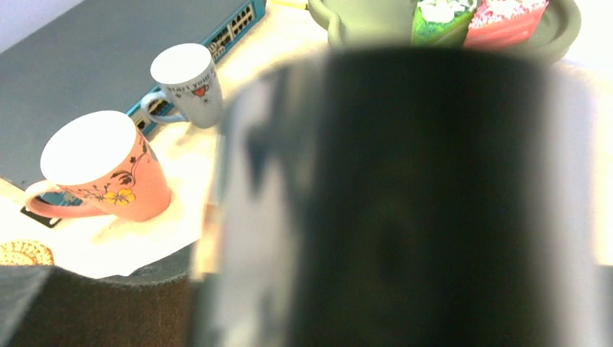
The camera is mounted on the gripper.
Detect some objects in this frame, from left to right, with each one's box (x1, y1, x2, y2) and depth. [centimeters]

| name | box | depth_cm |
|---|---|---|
| woven coaster | [0, 240, 53, 265] | 33.0 |
| orange floral mug | [25, 111, 171, 221] | 26.7 |
| blue network switch | [41, 0, 265, 206] | 48.1 |
| light blue mug | [140, 43, 223, 128] | 34.4 |
| green tray | [309, 0, 581, 64] | 29.0 |
| green cake slice | [411, 0, 481, 47] | 23.8 |
| pink cake slice | [464, 0, 549, 49] | 24.4 |

